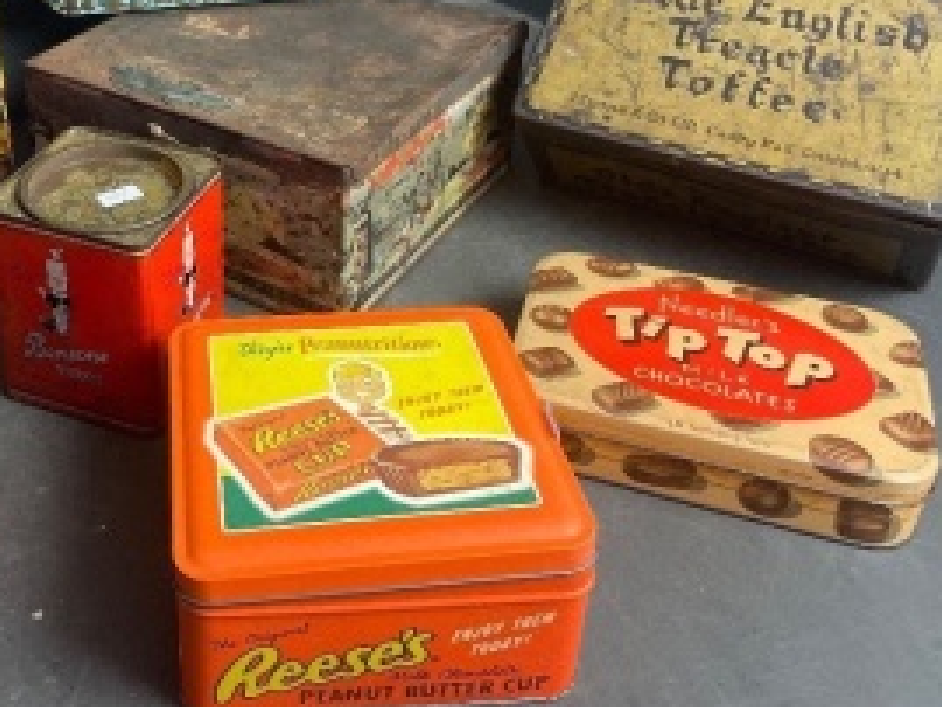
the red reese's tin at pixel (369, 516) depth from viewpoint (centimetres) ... 66.4
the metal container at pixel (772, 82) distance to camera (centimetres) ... 85.2
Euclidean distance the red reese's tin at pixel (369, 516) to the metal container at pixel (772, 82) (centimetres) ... 31.2
